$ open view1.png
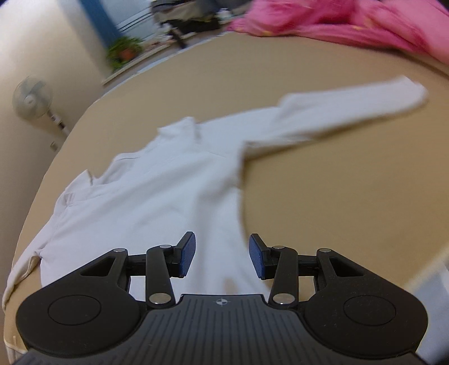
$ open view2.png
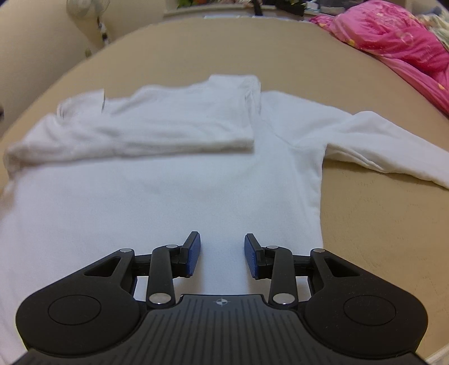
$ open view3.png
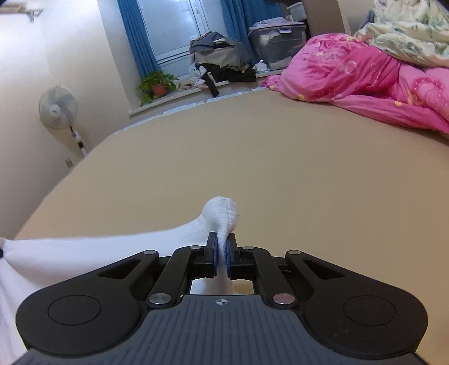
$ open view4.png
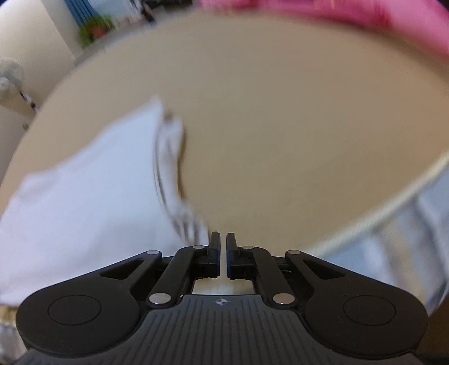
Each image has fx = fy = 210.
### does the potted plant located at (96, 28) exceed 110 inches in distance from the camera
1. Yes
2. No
2

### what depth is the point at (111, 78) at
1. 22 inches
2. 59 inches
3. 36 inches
1

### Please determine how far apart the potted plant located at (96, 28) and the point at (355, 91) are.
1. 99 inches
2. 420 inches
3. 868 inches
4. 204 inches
1

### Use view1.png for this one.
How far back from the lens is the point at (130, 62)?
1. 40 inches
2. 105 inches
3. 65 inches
3

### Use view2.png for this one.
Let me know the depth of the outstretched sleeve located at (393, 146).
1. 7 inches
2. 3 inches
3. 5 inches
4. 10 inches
4

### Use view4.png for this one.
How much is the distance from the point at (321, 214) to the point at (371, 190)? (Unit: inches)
3 inches

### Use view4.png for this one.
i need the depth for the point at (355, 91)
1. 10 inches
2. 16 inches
1

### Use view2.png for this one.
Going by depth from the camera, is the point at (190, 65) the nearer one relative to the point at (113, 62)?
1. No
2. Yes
2

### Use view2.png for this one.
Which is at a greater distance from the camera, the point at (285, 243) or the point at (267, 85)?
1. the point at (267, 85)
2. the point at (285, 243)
1

